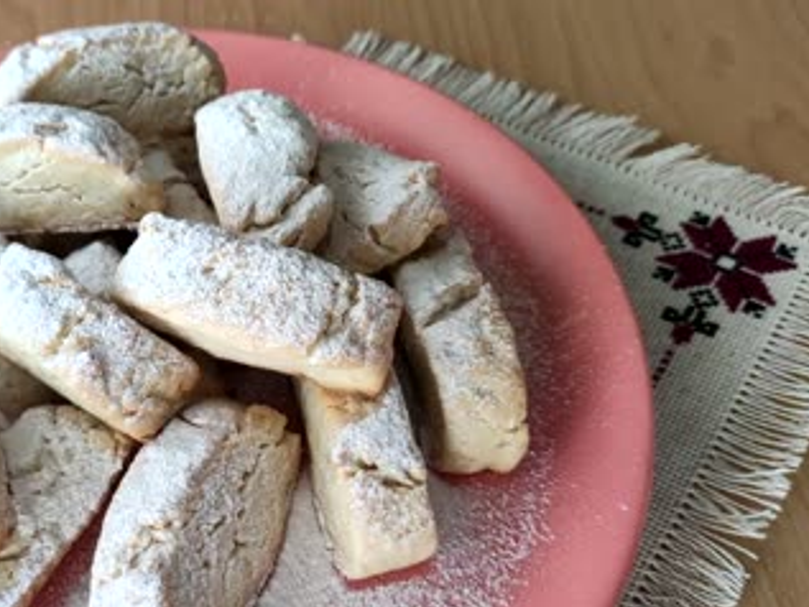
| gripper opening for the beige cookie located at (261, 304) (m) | 0.026 |
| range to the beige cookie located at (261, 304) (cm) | 39.6 |
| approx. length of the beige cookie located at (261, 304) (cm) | 6.2 |
